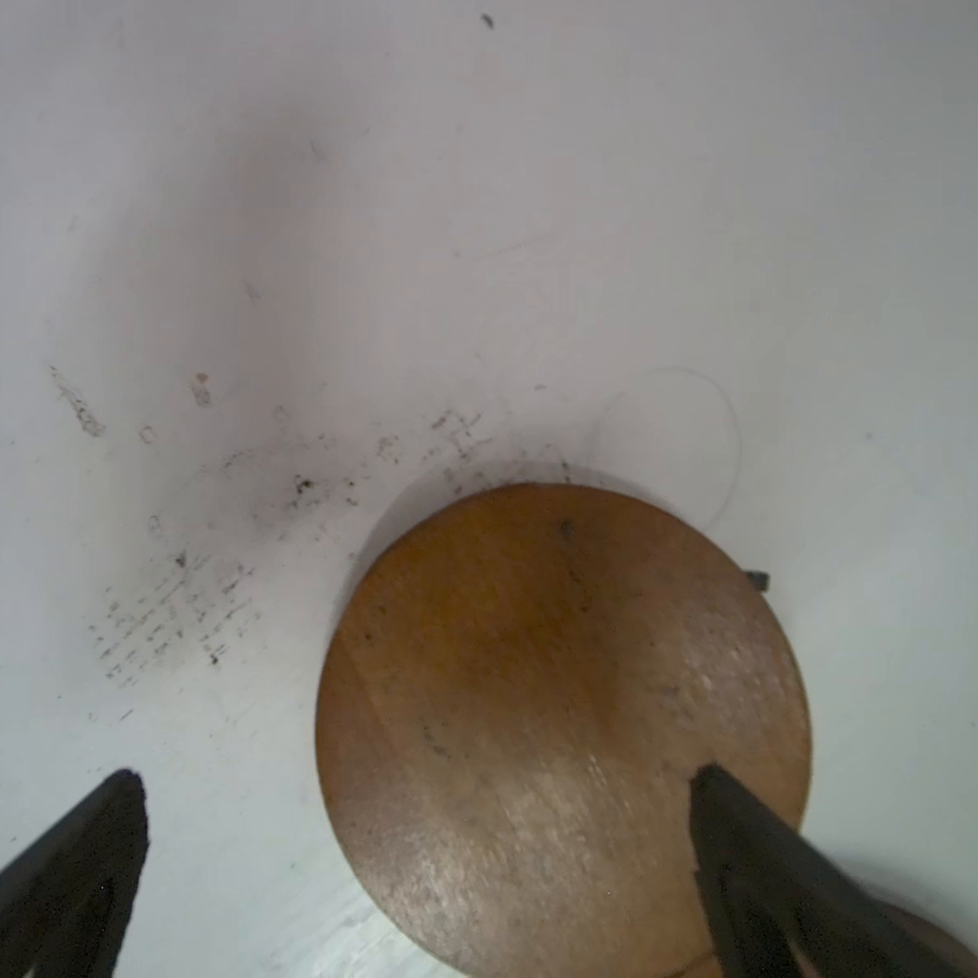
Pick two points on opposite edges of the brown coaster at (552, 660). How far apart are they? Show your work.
True span ≈ 10.9 cm
Edge pixels: (315, 730), (810, 730)
Apparent span = 810 - 315 = 495 px
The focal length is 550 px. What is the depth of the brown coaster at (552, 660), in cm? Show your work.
Depth = focal length * true span / apparent span = 550 * 10.9 / 495 = 12.1 cm
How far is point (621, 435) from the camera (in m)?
0.13
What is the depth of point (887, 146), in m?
0.12
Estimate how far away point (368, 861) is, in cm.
12.8
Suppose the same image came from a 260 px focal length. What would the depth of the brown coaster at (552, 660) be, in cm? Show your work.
Depth = focal length * true span / apparent span = 260 * 10.9 / 495 = 5.7 cm
